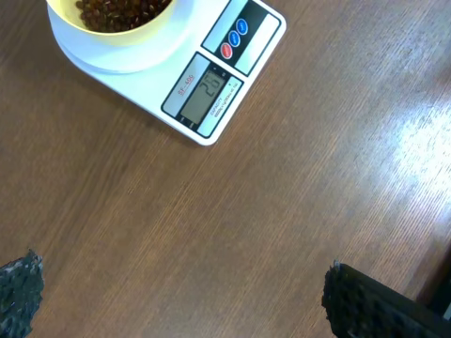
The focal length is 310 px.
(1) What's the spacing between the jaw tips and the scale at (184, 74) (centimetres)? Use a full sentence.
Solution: The scale at (184, 74) is located 23.5 cm from the end effector's fingertips.
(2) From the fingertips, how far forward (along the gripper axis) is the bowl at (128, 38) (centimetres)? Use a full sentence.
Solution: The fingertips would draw level with the bowl at (128, 38) after a forward move of 19.9 cm.
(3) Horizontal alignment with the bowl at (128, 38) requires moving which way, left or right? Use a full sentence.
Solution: To bring the tool in line with the bowl at (128, 38), nudge it left.
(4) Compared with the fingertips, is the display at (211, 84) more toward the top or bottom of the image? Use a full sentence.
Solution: The display at (211, 84) is nearer the top of the image than the fingertips.
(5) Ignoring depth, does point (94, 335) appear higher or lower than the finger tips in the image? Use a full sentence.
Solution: Point (94, 335) is lower in the image.
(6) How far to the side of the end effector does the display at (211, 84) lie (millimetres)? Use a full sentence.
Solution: Laterally, the display at (211, 84) lies away from the gripper tips by 23 mm to the right.
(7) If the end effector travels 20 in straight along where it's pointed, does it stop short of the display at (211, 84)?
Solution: no
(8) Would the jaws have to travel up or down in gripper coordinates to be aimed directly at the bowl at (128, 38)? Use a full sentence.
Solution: In the gripper's frame, pointing straight at the bowl at (128, 38) requires the gripper to move up.
